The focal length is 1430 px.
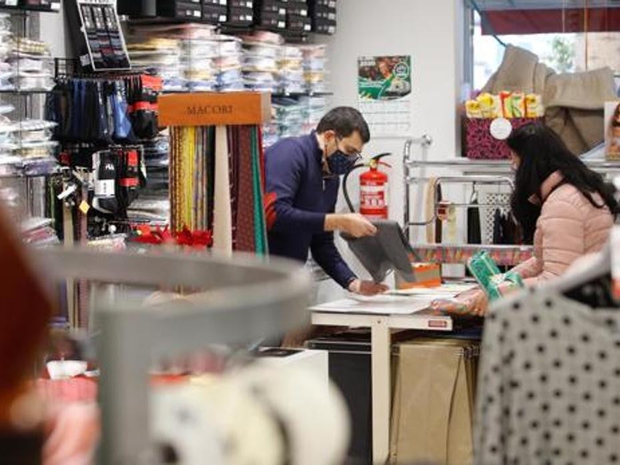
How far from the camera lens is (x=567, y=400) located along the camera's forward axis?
8.74 ft

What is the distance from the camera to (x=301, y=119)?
9.72 meters

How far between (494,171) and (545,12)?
1.31m

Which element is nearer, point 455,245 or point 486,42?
point 455,245

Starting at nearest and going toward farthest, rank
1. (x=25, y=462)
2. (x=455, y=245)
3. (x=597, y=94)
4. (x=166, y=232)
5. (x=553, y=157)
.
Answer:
(x=25, y=462)
(x=166, y=232)
(x=553, y=157)
(x=455, y=245)
(x=597, y=94)

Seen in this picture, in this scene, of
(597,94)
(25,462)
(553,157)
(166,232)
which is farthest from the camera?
(597,94)

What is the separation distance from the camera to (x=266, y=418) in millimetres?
1713

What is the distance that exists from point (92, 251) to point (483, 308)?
438 centimetres

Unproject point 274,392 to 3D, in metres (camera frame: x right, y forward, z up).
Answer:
(-0.04, 1.74, -0.19)

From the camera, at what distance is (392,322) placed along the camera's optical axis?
21.0 ft

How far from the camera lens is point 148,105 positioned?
7.33 m

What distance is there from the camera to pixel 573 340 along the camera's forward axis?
2.65 metres

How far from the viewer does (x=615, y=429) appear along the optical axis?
2670 millimetres

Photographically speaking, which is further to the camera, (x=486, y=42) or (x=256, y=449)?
(x=486, y=42)

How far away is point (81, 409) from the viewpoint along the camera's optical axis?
1892 millimetres

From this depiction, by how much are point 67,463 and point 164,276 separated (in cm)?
30

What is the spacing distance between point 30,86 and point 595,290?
441cm

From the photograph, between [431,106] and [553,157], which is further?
[431,106]

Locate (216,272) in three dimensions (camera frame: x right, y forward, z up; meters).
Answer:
(-0.12, 1.89, -0.05)

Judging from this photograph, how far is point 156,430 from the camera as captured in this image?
1.67 meters

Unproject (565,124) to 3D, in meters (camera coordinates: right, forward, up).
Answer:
(1.67, 9.32, 0.70)

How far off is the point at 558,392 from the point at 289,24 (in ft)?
23.6

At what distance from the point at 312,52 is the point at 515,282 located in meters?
4.27
